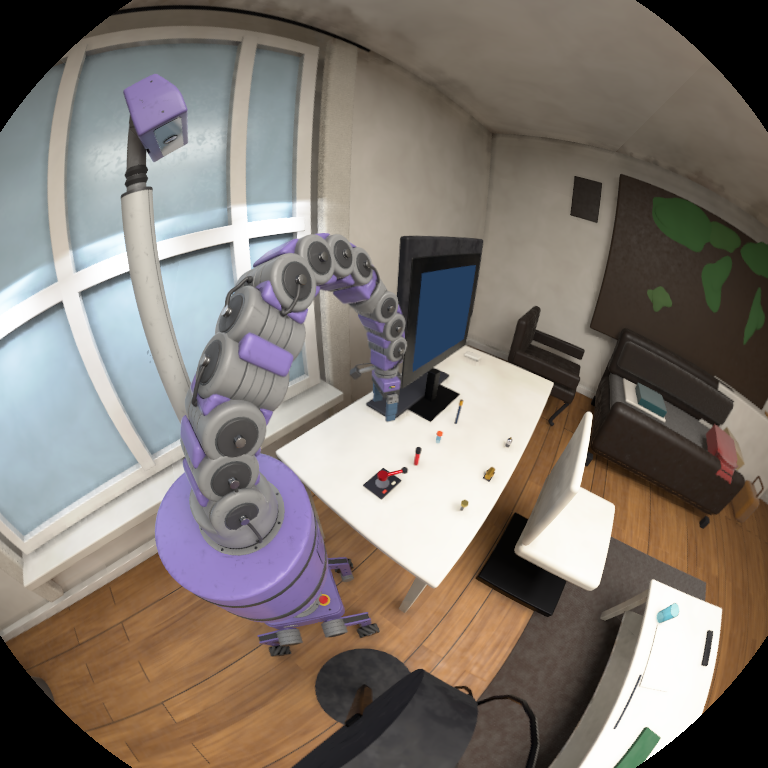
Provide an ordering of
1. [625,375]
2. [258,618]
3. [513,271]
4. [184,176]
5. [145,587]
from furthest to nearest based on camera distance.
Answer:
[513,271]
[625,375]
[145,587]
[184,176]
[258,618]

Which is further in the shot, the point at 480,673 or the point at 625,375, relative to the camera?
the point at 625,375

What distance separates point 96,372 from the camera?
623 mm

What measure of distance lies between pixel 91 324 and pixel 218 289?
1.863 ft

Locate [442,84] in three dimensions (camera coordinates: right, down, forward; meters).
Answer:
(0.436, -2.235, 1.151)

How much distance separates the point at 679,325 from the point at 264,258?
10.544ft

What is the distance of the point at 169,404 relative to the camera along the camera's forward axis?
0.972 meters

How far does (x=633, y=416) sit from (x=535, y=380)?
92.4 cm

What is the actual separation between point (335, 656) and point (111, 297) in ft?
5.680

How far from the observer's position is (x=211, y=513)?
310 mm

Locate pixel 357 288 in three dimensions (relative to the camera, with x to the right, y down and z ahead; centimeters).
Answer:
(-5.1, -18.5, 51.4)

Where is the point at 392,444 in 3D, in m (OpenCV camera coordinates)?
(0.031, 0.219, 0.987)

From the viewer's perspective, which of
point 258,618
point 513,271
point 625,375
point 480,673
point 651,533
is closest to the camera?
point 258,618

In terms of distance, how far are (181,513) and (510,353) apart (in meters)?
2.355

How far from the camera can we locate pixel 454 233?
225.9 centimetres

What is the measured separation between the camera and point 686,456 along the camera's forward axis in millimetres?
1076

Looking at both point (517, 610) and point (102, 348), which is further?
point (517, 610)

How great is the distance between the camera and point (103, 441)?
73.0 centimetres

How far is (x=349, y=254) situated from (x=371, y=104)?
5.036ft

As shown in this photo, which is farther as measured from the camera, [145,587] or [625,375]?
[625,375]

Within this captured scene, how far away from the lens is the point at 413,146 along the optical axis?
1.419 meters

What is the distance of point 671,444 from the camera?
1.164 m

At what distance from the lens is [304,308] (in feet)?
1.201
